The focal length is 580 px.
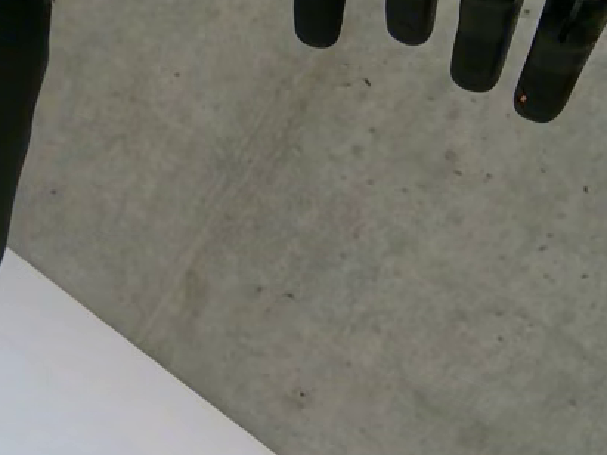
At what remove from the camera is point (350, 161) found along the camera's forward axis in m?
0.681

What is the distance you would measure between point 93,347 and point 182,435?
6.07 inches

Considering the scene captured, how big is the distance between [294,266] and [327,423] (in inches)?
7.42

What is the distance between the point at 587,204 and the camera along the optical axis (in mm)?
620

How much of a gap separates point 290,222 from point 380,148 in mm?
136

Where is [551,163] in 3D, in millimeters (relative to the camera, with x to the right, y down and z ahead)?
(266, -69, 630)

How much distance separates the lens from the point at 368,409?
2.188 ft

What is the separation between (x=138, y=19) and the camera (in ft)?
2.465

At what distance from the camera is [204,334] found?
0.717 m

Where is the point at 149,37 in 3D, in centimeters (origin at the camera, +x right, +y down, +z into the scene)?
(-19.6, -24.1, 74.7)

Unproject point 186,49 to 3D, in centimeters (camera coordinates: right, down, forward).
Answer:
(-14.6, -22.2, 73.4)

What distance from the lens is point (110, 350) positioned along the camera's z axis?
0.678 meters

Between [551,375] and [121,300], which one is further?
[121,300]

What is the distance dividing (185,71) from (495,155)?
0.387 metres

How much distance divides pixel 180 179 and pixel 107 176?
0.105m

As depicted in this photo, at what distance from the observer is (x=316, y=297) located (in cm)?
68.5

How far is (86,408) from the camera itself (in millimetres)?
542

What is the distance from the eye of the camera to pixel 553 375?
0.621 meters

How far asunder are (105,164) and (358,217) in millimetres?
337
